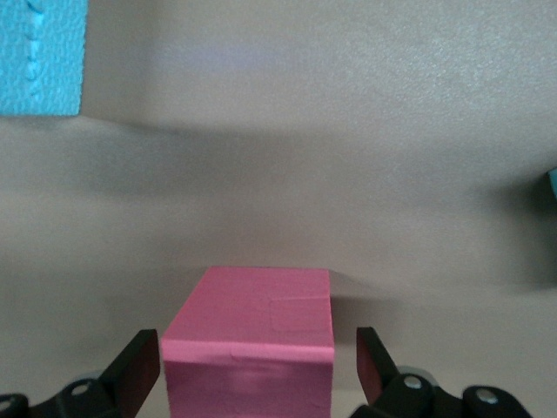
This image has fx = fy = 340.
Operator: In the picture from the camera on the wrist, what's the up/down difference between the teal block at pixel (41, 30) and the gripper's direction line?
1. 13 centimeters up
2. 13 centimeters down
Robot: 1
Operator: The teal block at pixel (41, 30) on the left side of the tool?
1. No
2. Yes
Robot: 2
